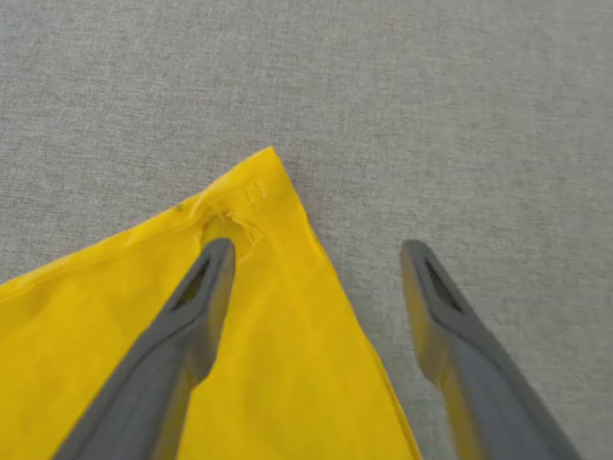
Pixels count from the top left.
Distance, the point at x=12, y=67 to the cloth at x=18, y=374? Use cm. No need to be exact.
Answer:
Roughly 13 cm
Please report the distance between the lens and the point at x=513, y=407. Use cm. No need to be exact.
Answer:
Roughly 7 cm
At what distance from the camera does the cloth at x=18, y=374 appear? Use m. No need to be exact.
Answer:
Roughly 0.15 m
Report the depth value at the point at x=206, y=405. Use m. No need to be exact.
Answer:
Roughly 0.15 m
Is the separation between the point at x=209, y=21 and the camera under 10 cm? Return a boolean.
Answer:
False
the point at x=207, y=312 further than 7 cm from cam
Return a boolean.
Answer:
True
